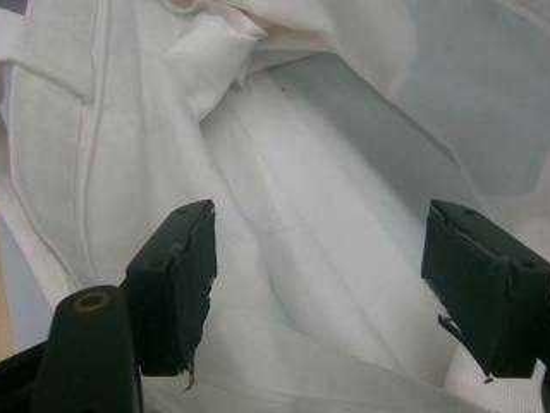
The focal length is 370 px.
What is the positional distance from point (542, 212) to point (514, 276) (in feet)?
0.35

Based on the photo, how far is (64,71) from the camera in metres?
0.15

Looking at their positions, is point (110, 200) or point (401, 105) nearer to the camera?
point (110, 200)

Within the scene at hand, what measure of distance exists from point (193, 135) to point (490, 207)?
15.0 cm

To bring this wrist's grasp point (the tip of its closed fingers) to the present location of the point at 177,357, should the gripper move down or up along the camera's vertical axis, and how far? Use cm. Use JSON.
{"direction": "down", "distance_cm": 2.3}

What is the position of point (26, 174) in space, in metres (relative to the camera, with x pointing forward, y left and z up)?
(0.116, 0.076, 0.010)

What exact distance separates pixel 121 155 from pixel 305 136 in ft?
0.37

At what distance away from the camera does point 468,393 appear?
0.353 ft

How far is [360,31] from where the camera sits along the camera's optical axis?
200mm

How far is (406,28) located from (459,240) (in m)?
0.15

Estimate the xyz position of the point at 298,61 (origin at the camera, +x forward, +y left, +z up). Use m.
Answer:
(0.266, -0.017, 0.104)

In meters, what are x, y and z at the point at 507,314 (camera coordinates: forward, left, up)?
(0.068, -0.043, -0.020)

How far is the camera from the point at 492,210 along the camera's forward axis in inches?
6.86

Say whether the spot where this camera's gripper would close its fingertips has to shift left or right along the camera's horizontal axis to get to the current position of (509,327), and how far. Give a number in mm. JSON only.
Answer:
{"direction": "right", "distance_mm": 31}

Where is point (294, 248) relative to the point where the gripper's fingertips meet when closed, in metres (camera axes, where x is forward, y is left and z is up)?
(0.086, 0.002, -0.016)

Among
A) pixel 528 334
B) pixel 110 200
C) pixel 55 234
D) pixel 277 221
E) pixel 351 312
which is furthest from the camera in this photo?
pixel 277 221

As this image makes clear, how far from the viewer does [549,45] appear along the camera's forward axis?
131 millimetres

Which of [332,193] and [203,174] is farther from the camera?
[332,193]

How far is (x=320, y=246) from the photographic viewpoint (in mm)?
198

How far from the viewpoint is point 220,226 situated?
0.17 metres

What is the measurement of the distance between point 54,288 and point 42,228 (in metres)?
0.11

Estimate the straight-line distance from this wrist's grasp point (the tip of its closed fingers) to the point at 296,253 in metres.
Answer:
0.09

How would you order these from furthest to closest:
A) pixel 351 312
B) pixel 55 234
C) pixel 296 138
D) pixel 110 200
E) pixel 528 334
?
pixel 296 138 → pixel 351 312 → pixel 110 200 → pixel 55 234 → pixel 528 334

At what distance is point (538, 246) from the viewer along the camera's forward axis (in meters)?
0.14

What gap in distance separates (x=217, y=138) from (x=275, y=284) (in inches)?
4.04

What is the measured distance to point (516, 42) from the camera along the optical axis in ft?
0.48

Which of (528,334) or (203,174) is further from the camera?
(203,174)
